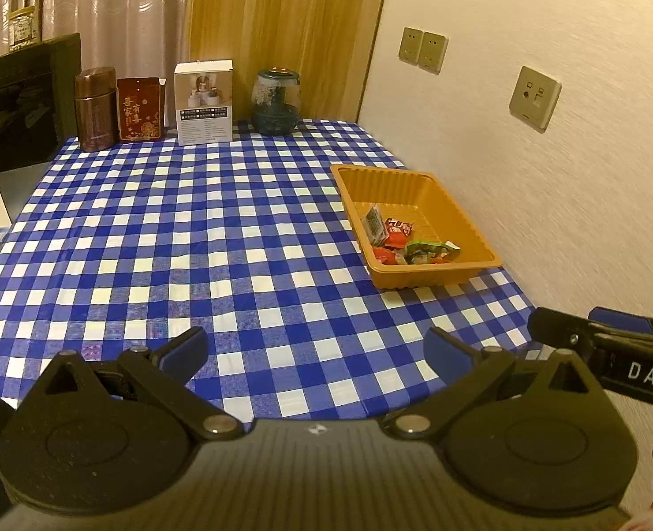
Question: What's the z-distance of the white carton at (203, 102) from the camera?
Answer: About 630 millimetres.

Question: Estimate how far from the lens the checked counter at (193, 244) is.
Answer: About 457 millimetres.

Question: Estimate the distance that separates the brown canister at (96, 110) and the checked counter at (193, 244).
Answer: About 466 millimetres.

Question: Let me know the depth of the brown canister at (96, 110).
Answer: About 551 millimetres.

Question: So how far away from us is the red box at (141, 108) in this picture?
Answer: About 610 millimetres.

